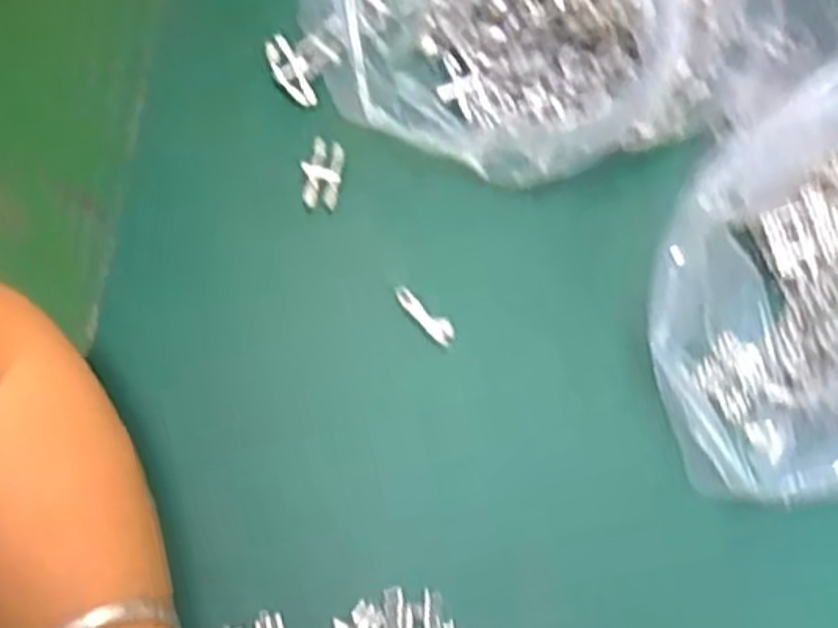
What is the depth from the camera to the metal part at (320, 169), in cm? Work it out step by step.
Edge pixels: (321, 137), (312, 210)
Physical span across the view ≈ 3.2 cm
Apparent span = √((321 − 312)² + (210 − 137)²) = 74 px
Focal length ≈ 950 px
Depth = focal length × physical span ÷ apparent span = 950 × 3.2 ÷ 74 = 41.1 cm
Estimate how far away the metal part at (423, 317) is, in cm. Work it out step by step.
Edge pixels: (394, 289), (453, 341)
Physical span across the view ≈ 3.3 cm
Apparent span = √((453 − 394)² + (341 − 289)²) = 79 px
Depth = focal length × physical span ÷ apparent span = 950 × 3.3 ÷ 79 = 39.7 cm
